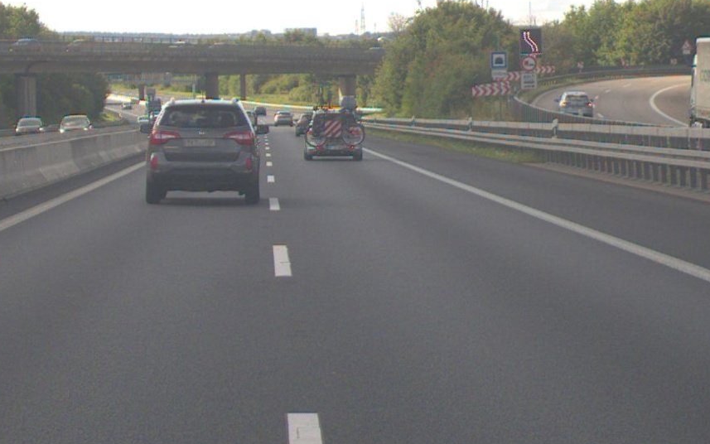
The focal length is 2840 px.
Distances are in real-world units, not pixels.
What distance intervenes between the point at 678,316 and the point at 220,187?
24483 millimetres

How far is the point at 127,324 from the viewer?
19.8 meters

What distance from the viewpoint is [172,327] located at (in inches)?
771

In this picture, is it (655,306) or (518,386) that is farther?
(655,306)

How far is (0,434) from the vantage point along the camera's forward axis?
1331cm

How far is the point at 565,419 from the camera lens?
1402cm

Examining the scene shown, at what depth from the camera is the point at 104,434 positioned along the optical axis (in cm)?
1335

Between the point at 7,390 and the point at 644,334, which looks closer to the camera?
the point at 7,390

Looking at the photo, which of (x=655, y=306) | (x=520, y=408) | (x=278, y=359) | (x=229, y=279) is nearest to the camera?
(x=520, y=408)

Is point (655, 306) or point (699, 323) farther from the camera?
point (655, 306)

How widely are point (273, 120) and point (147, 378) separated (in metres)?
28.5

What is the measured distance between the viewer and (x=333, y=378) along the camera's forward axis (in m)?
16.1

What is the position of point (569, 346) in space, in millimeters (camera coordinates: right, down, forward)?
(1372, 792, 18225)

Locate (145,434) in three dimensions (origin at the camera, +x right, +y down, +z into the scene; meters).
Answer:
(-0.97, 0.98, 13.20)

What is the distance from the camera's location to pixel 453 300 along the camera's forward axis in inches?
887

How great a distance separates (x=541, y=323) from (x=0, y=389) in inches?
227

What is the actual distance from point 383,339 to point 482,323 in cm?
121

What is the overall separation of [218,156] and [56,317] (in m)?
23.9

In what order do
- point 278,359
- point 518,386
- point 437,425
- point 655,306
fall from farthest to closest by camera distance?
point 655,306 → point 278,359 → point 518,386 → point 437,425

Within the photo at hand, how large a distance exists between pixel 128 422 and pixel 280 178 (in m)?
30.9

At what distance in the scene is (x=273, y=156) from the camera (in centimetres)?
4405

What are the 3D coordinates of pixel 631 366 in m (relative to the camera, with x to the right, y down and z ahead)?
(1.64, 0.85, 16.82)

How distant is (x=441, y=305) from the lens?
21897 millimetres
